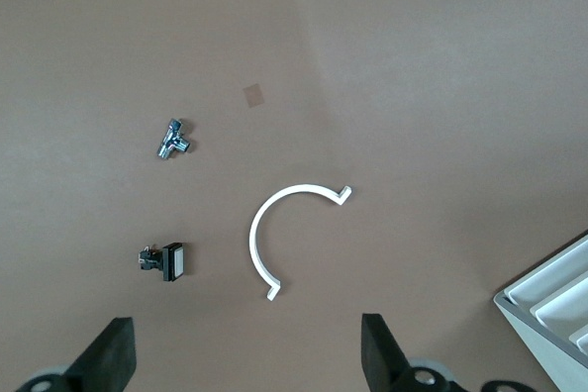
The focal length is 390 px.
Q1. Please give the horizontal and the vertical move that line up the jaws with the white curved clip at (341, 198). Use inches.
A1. 4.0 inches to the right, then 0.1 inches up.

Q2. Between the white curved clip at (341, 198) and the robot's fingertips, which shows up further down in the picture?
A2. The robot's fingertips.

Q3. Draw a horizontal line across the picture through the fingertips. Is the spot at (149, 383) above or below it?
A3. Below.

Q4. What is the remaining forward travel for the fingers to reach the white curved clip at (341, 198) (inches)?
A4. ~14.7 inches.

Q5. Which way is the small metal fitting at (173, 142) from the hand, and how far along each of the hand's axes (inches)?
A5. 5.3 inches to the left, then 3.2 inches up, then 15.4 inches forward.

